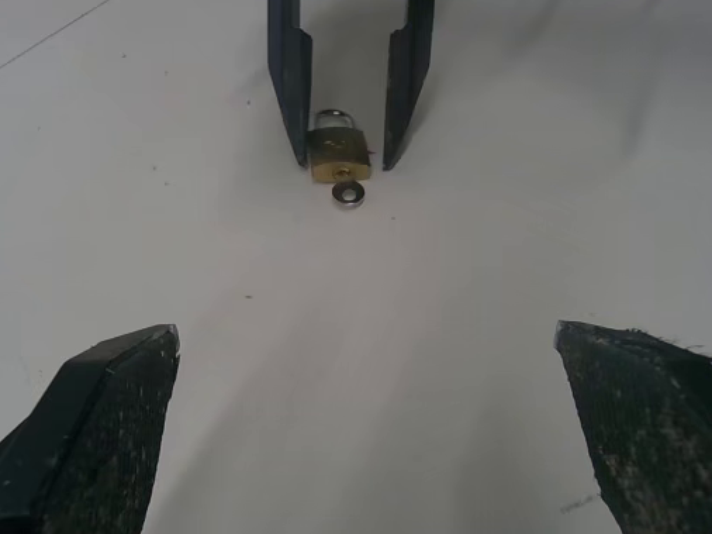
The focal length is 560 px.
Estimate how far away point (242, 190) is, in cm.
21.8
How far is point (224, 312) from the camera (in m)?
0.185
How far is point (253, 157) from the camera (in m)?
0.230
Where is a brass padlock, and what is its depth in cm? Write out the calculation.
Location: (337, 147)
Endpoints: (308, 148), (367, 143)
Apparent span = √((367 - 308)² + (148 - 143)²) = 59 px
Physical span ≈ 2.3 cm
Distance from the camera = focal length · physical span / apparent span = 560 · 2.3 / 59 = 21.8 cm
